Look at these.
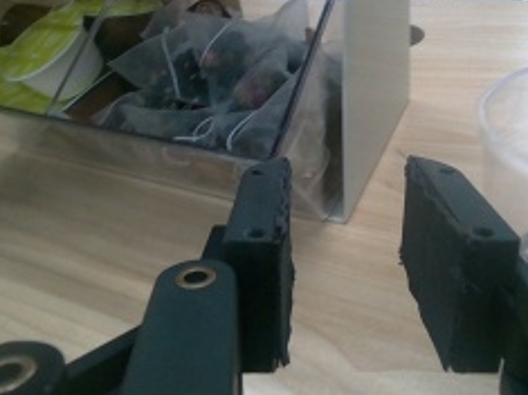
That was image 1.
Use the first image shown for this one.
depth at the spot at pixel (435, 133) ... 29.6 centimetres
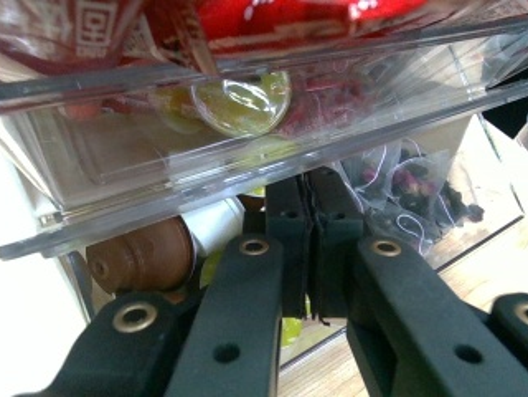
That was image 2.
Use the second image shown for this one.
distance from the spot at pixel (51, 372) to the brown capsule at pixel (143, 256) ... 10.4 centimetres
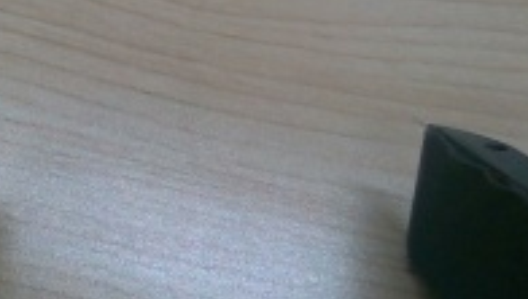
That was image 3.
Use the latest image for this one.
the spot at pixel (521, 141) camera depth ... 12.7 centimetres
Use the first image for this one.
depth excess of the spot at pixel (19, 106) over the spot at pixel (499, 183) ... 12.2 centimetres
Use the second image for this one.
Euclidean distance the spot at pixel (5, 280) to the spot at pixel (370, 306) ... 24.9 centimetres
